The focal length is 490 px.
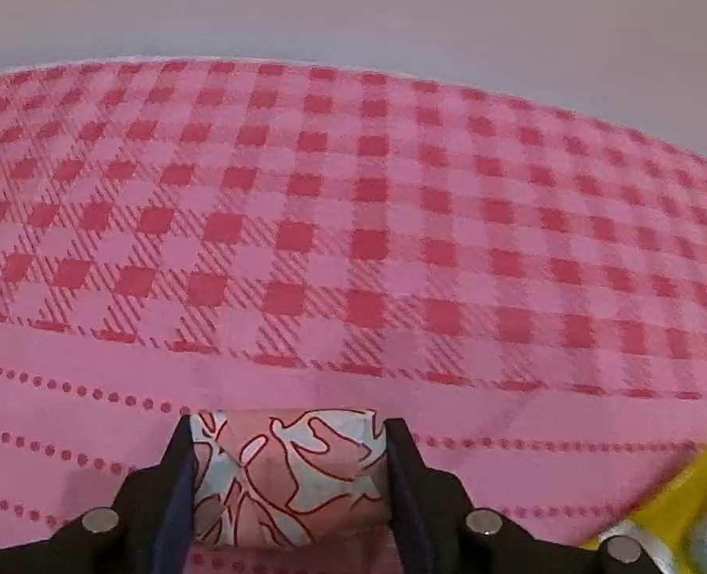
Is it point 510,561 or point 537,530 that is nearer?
point 510,561

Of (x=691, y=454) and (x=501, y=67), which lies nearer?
(x=691, y=454)

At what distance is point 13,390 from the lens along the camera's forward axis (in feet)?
0.397

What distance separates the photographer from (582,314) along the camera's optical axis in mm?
160

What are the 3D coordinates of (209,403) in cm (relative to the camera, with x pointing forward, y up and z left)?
(12.9, -3.3, 4.0)

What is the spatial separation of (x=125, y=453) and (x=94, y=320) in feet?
0.150

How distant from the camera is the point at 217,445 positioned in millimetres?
101

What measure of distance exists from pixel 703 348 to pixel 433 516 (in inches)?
5.99

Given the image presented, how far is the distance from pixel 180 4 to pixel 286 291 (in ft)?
0.544

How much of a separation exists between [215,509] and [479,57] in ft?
0.749

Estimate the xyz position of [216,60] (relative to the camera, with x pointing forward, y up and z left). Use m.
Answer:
(0.226, 0.119, 0.068)

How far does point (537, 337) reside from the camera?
15.2 centimetres

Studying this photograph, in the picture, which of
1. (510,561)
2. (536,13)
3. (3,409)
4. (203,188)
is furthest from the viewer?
(536,13)

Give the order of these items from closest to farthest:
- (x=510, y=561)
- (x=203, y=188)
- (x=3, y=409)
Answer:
(x=510, y=561), (x=3, y=409), (x=203, y=188)

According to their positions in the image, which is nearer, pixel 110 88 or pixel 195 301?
pixel 195 301

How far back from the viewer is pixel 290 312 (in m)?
0.148

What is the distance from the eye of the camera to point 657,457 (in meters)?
0.132

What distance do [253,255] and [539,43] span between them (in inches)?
7.00

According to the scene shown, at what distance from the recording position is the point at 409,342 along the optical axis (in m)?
0.147

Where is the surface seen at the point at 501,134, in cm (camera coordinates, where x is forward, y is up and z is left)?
(21.1, 7.0, -7.0)

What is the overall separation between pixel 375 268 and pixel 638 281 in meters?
0.109

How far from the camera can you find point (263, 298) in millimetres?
150

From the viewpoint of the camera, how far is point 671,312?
0.166 meters
